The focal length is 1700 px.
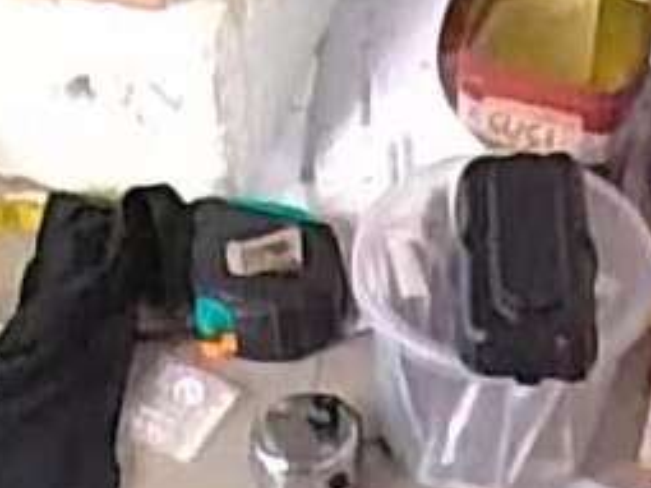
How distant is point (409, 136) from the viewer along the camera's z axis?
824mm

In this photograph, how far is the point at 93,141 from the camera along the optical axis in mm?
831

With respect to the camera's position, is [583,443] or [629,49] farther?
[629,49]

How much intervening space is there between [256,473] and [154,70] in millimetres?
197

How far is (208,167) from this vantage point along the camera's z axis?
818 millimetres

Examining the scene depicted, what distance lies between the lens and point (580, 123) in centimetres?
77.4

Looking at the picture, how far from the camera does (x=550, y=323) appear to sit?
611 mm

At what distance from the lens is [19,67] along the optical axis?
82.0 cm

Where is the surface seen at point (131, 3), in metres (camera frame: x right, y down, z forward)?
(-0.089, -0.109, 0.779)

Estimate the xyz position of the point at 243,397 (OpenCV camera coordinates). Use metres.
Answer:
(-0.037, 0.069, 0.758)

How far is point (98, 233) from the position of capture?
788 mm

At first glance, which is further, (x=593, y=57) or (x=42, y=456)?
(x=593, y=57)

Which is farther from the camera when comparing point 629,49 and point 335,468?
point 629,49

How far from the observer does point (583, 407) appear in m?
0.719

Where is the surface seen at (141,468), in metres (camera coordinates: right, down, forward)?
(-0.080, 0.098, 0.734)

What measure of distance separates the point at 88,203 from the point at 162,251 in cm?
8.5

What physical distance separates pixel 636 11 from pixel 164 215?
25.5cm

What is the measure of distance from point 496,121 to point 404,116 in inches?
2.37

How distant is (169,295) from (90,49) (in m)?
0.123

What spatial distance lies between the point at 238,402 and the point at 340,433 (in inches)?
2.71

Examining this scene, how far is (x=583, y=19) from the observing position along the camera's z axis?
835 millimetres
